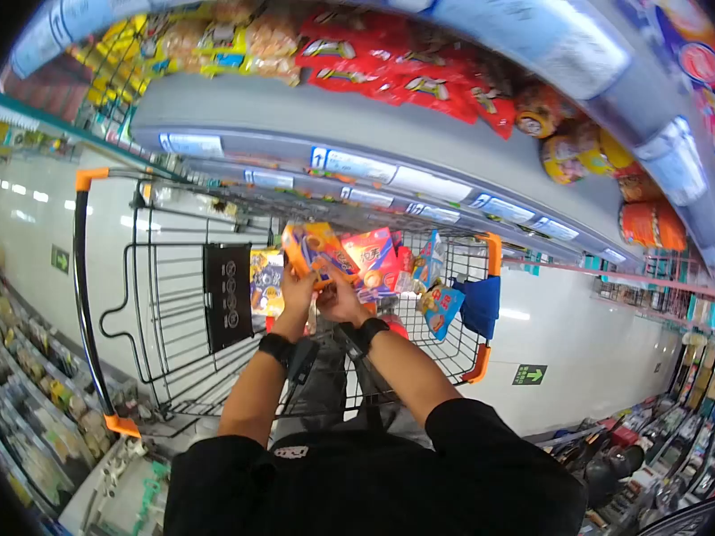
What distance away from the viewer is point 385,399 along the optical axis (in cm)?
59.8

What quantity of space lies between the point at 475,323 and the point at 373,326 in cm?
23.5

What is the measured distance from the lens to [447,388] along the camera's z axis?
0.35 metres

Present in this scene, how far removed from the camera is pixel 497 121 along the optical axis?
271 mm

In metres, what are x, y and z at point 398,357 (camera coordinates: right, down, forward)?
(0.066, 0.143, 0.424)

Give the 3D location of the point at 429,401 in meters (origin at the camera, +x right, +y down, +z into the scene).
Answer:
(0.099, 0.186, 0.343)

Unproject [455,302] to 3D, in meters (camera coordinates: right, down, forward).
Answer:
(0.223, 0.079, 0.599)

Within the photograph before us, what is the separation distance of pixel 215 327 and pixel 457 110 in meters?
0.59

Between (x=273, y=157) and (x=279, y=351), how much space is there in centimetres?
27.9

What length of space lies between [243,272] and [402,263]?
1.252ft

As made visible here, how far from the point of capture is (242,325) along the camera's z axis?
2.038ft

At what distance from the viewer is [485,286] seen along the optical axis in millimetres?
508

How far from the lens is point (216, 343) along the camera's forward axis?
21.15 inches

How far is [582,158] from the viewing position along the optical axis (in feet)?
0.74

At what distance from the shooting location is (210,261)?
521 mm

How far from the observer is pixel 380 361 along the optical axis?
0.43 meters
